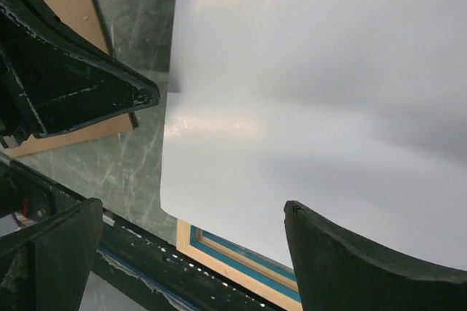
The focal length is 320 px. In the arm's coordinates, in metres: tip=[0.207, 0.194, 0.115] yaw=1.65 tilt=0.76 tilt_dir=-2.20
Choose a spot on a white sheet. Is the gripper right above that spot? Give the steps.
White sheet: at (336, 103)
Where the gripper would land: (282, 144)
Error right in the image ~ 0.033 m
Error up in the image ~ 0.034 m
Image right, in the arm's axes = (cos(yaw), sin(yaw)) = (cos(1.65), sin(1.65)) = (-0.079, 0.997)
Image up, in the arm's axes = (-sin(yaw), cos(yaw)) = (-0.997, -0.079)
Move = error right * image right + error up * image up = 0.033 * (-0.079, 0.997) + 0.034 * (-0.997, -0.079) = (-0.037, 0.030) m
New position = tip + move = (0.207, 0.194) + (-0.037, 0.030) = (0.170, 0.224) m
Distance to move = sqrt((-0.037)**2 + 0.030**2) = 0.048 m
Lined up (within 0.02 m)? 0.048 >= 0.02, so no
